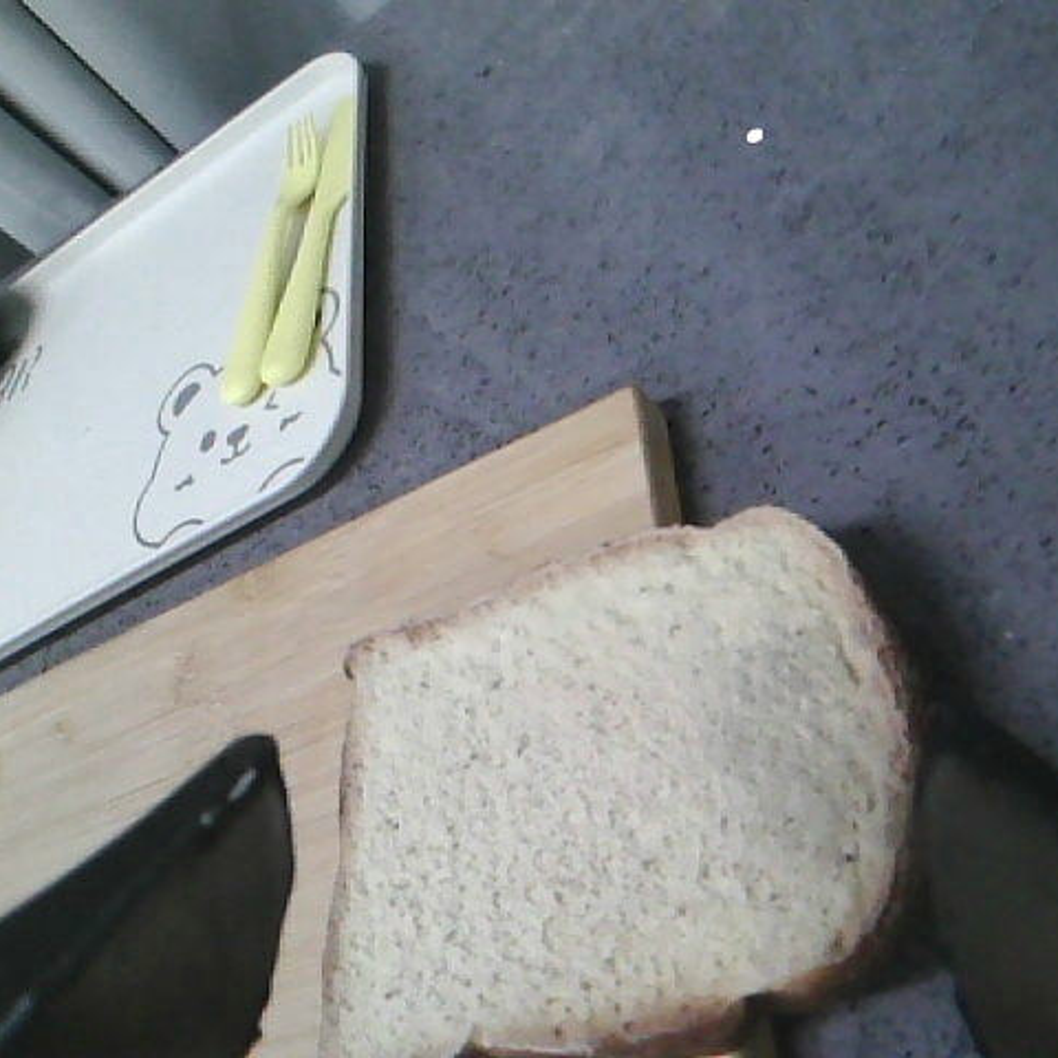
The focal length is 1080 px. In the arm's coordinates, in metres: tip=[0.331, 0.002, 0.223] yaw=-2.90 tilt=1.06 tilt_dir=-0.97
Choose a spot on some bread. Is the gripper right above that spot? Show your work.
Bread: at (629, 772)
Spot straight below the gripper: (975, 980)
Offset right in the image ≈ -0.051 m
Offset up in the image ≈ 0.040 m
Image right, in the arm's axes = (cos(yaw), sin(yaw)) = (cos(-2.90), sin(-2.90)) = (-0.971, -0.239)
Image up, in the arm's axes = (-sin(yaw), cos(yaw)) = (0.239, -0.971)
Move = offset right × image right + offset up × image up = -0.051 × (-0.971, -0.239) + 0.040 × (0.239, -0.971) = (0.059, -0.027) m
Goal = tip + move = (0.331, 0.002) + (0.059, -0.027) = (0.390, -0.025) m
Length of the move = √(0.059² + (-0.027)²) = 0.065 m
Lined up (within 0.02 m)? 0.065 ≥ 0.02, so no
